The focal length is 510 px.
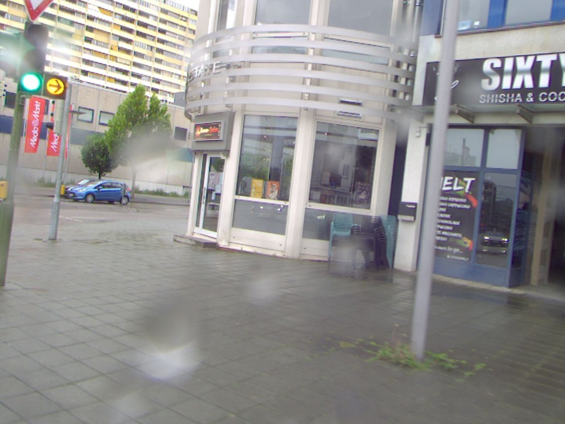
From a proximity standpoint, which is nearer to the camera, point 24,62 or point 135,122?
point 24,62

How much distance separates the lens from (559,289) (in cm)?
1086

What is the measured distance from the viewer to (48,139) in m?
47.2

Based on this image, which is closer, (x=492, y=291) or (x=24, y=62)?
(x=24, y=62)

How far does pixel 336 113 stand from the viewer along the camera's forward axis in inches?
457

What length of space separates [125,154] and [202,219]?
106ft

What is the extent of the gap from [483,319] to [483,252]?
12.0 ft

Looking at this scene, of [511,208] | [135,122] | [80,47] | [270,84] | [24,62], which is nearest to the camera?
[24,62]

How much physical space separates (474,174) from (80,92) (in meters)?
52.8

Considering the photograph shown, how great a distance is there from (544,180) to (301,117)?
5497 millimetres

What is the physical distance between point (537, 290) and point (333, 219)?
4435 millimetres

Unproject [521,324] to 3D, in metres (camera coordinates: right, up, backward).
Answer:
(3.14, -1.42, -6.72)

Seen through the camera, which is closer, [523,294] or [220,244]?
[523,294]

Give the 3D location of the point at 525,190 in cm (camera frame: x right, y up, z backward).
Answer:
(481, 42, -1006)

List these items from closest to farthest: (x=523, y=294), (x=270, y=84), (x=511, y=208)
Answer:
(x=523, y=294) → (x=511, y=208) → (x=270, y=84)

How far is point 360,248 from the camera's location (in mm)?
10656

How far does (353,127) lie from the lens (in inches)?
462

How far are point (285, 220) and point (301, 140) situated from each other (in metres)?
1.83

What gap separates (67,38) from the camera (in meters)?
6.42

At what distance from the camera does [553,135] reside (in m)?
11.0

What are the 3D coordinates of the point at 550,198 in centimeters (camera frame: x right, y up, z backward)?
(590, 30, -1119)

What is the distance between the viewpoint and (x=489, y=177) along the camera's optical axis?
10176 millimetres

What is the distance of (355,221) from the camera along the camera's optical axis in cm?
1185
